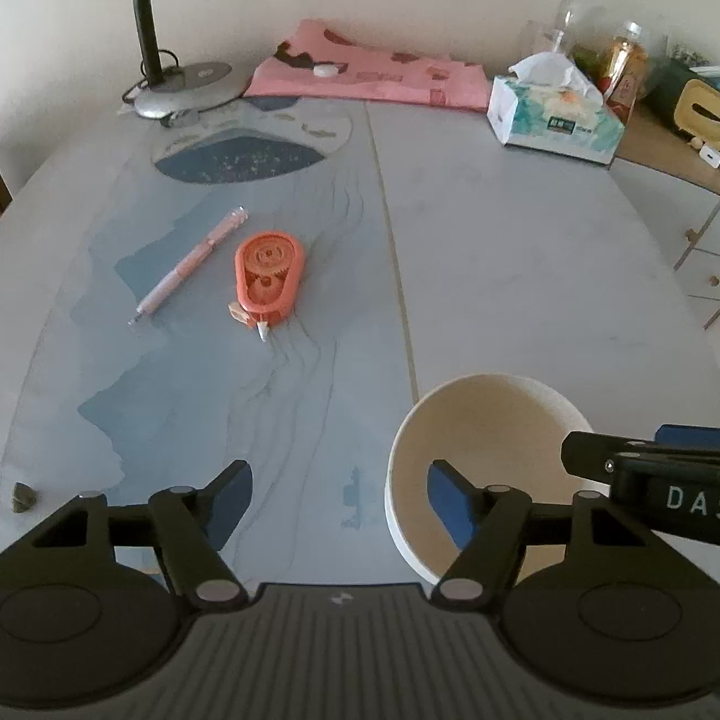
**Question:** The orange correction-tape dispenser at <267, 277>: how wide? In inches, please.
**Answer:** 1.8 in

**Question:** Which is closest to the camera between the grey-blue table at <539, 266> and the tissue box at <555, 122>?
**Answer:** the grey-blue table

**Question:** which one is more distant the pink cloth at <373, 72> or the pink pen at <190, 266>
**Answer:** the pink cloth

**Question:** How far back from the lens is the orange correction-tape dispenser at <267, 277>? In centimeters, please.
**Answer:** 28.5 cm

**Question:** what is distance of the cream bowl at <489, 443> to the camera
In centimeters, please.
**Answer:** 19.6 cm

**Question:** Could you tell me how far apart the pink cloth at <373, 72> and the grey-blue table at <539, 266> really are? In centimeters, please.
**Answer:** 42.8 cm

